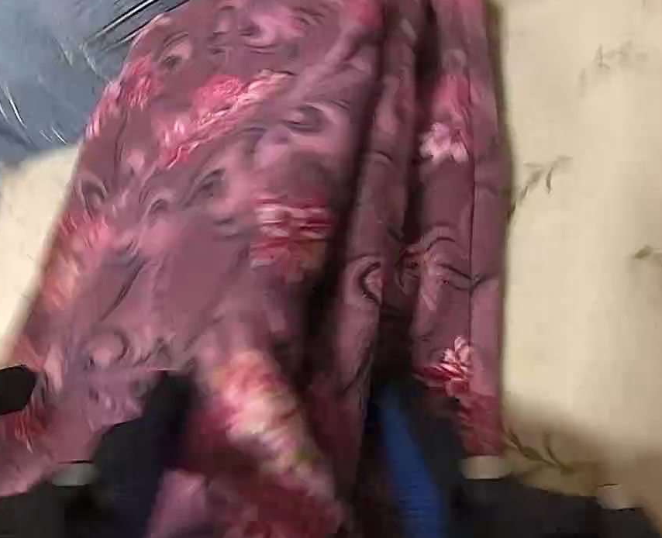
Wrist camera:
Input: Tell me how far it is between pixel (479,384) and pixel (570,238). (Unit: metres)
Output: 0.044m.
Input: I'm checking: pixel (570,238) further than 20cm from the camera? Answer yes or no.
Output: No.
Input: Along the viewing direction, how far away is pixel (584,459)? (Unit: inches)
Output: 3.6in.
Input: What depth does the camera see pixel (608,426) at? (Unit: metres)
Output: 0.091m.
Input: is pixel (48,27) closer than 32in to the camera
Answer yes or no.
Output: Yes.
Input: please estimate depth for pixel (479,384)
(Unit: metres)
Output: 0.109m.
